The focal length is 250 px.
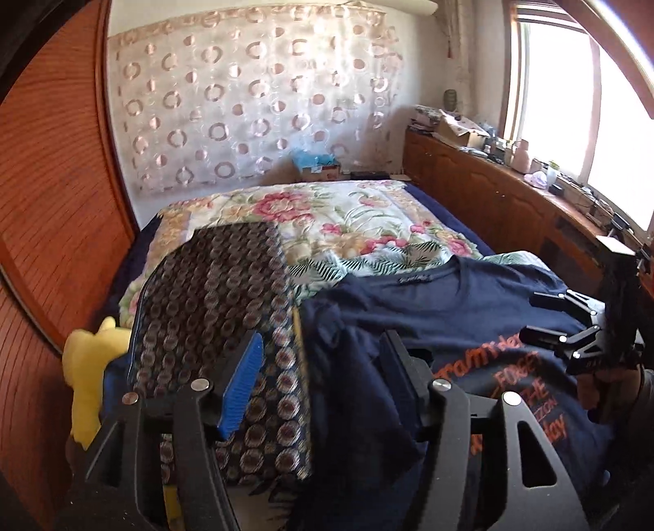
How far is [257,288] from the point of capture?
0.23 metres

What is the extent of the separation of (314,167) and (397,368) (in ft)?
5.82

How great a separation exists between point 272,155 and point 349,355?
1.81 m

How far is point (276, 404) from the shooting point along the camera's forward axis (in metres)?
0.15

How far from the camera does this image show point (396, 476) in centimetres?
14.8

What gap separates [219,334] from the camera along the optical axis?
195mm

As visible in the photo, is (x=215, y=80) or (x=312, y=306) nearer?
(x=312, y=306)

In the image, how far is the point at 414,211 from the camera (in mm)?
1108

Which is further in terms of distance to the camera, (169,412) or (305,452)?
(305,452)

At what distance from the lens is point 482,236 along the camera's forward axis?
54.55 inches

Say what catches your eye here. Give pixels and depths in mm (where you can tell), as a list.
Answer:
- wooden counter (511, 192): 1083 mm
- yellow soft toy (86, 368)
- floral bedspread (348, 221): 1005 mm

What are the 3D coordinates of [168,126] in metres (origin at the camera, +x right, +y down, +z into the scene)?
(-1.075, -1.045, 1.308)

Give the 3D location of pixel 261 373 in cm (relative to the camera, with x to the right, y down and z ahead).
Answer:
(-4.2, 6.9, 16.5)

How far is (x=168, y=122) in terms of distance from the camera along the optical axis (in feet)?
4.23

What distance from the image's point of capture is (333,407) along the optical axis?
0.20 m

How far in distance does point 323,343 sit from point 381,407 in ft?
0.29

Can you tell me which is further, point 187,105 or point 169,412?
point 187,105

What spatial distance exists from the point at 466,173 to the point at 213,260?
1687mm
